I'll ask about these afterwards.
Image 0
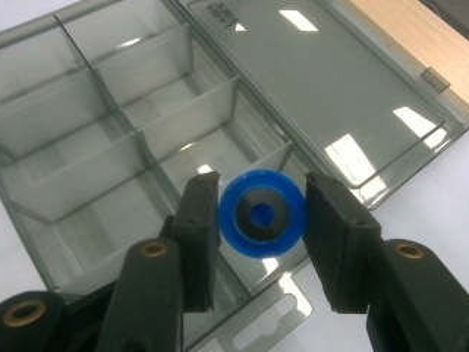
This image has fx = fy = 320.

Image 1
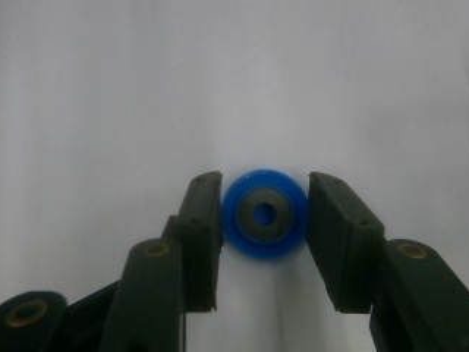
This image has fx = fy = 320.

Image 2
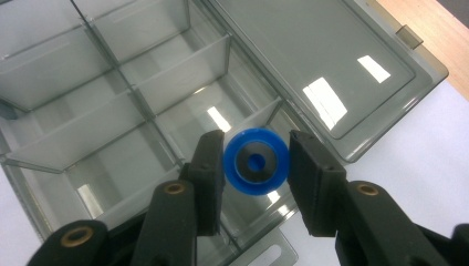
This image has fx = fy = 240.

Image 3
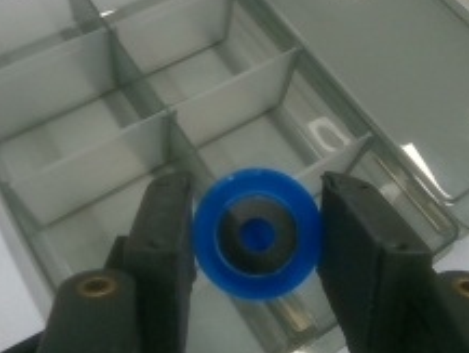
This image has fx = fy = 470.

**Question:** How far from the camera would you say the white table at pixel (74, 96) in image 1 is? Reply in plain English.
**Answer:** 12.5 centimeters, roughly.

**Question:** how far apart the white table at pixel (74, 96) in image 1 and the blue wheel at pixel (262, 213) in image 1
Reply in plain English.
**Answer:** My estimate is 9.0 centimeters.

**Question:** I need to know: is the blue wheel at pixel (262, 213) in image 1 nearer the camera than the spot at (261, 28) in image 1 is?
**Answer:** yes

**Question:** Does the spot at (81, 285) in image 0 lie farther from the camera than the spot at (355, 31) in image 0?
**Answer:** no

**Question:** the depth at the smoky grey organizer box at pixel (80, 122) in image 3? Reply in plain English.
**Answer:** Depth: 21.8 centimeters.

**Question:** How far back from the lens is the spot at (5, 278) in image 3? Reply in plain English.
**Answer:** 18.2 centimeters or so.

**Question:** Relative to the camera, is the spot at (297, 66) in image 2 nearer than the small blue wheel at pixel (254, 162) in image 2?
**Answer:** no

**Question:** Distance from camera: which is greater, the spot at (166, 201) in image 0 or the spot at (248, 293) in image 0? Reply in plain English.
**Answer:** the spot at (166, 201) in image 0

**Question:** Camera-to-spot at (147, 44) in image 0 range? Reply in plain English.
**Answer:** Roughly 18.1 centimeters from the viewpoint.

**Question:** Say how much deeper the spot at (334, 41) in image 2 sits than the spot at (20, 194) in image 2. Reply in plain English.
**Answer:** It's 5.9 centimeters farther away.

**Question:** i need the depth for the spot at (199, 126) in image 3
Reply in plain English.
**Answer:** 20.2 centimeters from the camera.

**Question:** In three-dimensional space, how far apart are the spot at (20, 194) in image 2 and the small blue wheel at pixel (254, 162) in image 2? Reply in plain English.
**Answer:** They're about 13.7 centimeters apart.

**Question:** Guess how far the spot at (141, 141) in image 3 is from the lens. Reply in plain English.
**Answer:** About 18.4 centimeters.

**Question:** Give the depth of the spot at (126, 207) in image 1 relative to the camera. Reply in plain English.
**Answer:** Depth: 11.6 centimeters.

